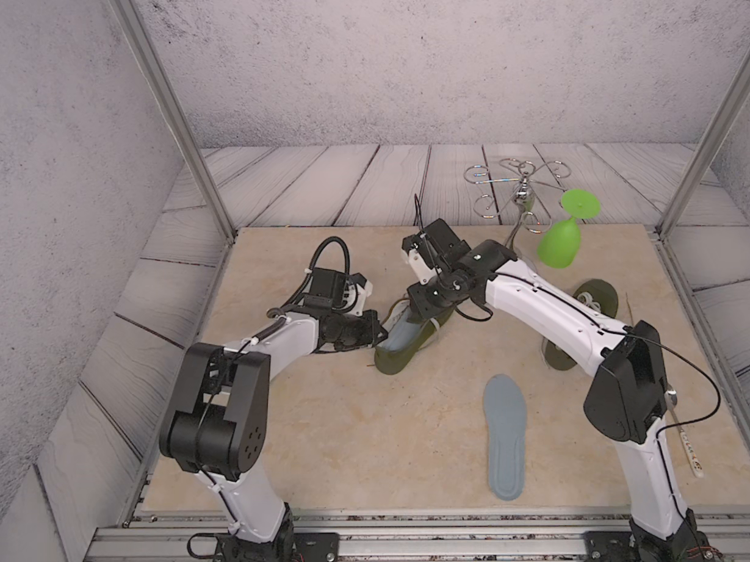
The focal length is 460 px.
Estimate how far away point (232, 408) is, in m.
0.488
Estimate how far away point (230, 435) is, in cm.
48.1
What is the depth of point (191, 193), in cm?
111.8
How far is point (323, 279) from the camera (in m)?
0.787
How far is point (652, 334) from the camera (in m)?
0.538
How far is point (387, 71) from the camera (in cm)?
95.2
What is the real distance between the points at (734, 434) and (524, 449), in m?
0.411
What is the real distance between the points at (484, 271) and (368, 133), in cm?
57.6
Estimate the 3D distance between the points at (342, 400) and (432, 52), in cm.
72.3
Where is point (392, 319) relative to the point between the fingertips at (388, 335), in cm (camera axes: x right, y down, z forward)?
0.7, -3.2, 2.0
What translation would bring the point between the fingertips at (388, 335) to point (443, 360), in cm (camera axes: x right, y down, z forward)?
11.5, 5.8, 3.6
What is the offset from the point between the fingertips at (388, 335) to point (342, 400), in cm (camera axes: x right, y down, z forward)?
-9.2, 12.7, -2.1
